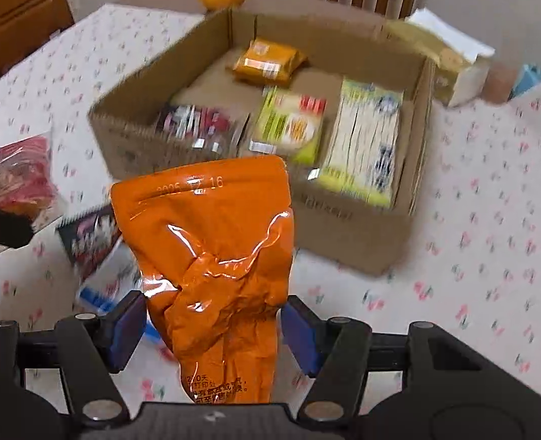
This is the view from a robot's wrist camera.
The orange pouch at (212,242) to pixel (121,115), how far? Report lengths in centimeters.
Approx. 22.2 cm

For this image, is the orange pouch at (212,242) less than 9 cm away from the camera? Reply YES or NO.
NO

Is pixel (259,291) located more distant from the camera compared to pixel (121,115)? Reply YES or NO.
NO

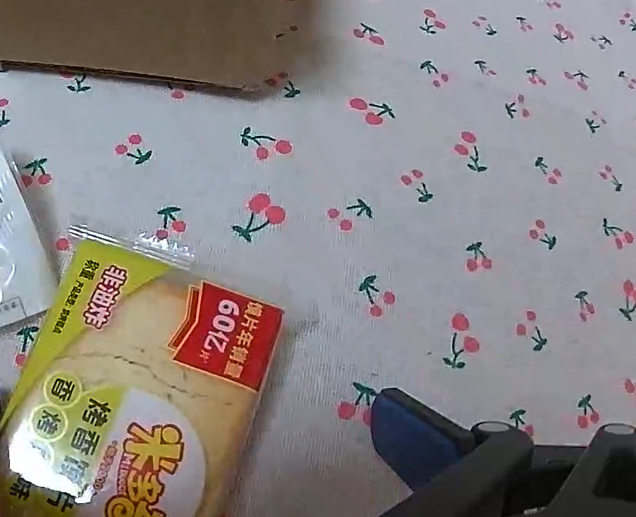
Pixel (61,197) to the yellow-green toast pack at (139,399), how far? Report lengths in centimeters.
Approx. 7.6 cm

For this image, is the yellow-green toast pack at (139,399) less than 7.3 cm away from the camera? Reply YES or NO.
NO

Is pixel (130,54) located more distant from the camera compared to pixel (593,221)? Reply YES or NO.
NO

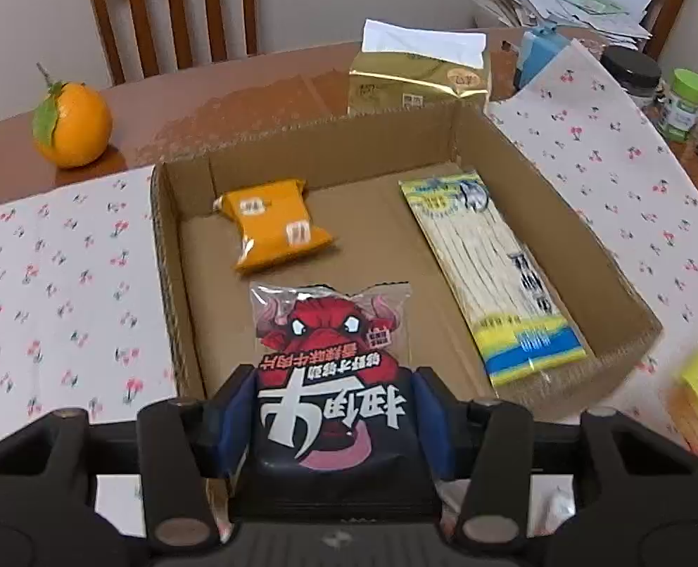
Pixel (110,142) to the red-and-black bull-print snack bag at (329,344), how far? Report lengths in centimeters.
Approx. 43.7 cm

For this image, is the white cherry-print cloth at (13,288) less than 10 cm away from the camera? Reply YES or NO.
NO

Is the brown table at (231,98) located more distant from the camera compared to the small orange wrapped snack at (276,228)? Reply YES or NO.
YES

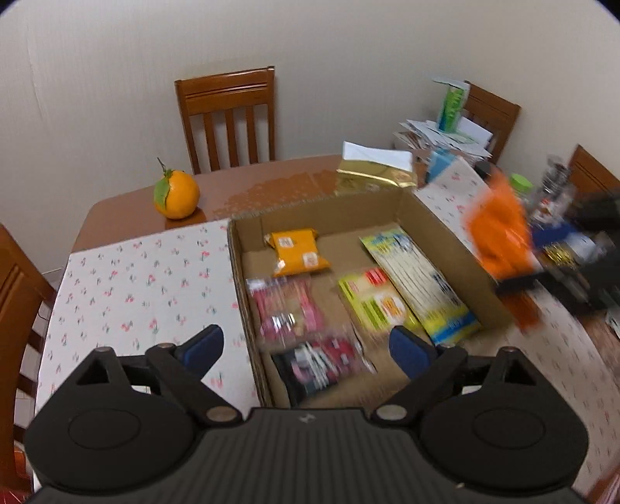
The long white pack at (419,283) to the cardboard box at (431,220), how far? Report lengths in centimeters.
Approx. 8.9 cm

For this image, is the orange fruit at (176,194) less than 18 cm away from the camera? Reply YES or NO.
NO

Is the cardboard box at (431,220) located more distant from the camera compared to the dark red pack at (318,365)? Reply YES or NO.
YES

